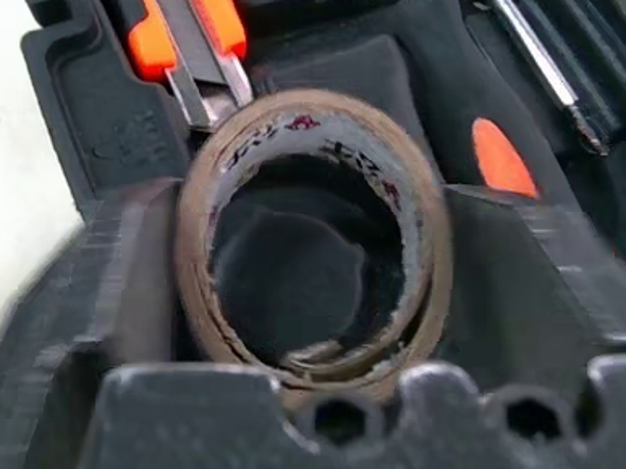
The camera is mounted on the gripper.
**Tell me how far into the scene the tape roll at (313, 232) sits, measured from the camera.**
0.138 m

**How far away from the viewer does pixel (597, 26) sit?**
0.167 m

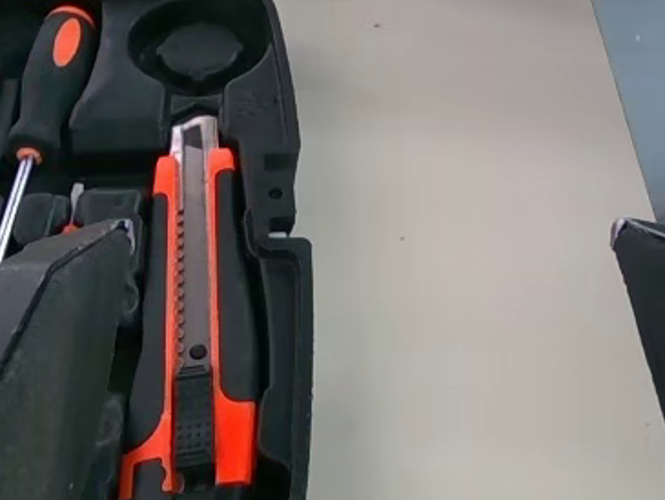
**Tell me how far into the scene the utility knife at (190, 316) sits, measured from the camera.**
0.222 m

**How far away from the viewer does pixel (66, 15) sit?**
0.292 m

